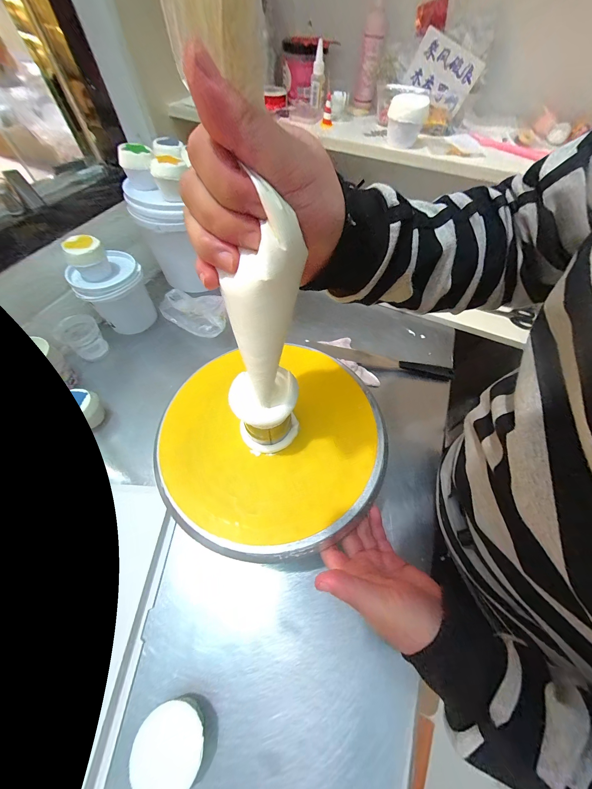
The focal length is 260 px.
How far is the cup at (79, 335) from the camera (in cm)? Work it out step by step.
Endpoints: (70, 316), (94, 361)
Actual span ≈ 10.4 cm
Span in pixels = sqrt((94 - 70)^2 + (361 - 316)^2) = 51 px
Distance = focal length * actual span / span in pixels = 260 * 10.4 / 51 = 53.0 cm
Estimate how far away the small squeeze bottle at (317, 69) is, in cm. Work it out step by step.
Endpoints: (321, 38), (315, 109)
Actual span ≈ 14.7 cm
Span in pixels = sqrt((321 - 315)^2 + (109 - 38)^2) = 71 px
Distance = focal length * actual span / span in pixels = 260 * 14.7 / 71 = 53.8 cm
